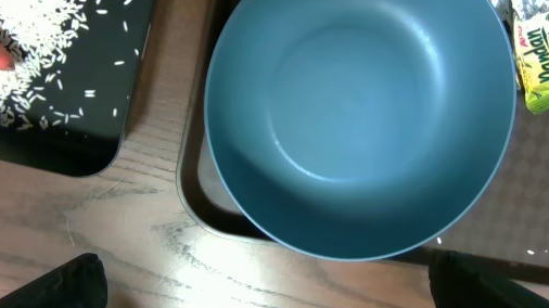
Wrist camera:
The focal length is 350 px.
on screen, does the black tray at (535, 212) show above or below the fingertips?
above
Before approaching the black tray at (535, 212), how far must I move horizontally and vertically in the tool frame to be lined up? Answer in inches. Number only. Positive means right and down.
[9.2, 4.4]
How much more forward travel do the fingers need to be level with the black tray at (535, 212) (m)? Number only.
0.177
